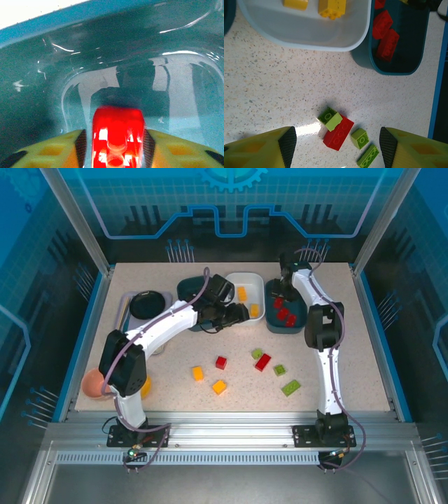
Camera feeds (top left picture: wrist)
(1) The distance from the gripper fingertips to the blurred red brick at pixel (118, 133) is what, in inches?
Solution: It measures 0.4 inches.
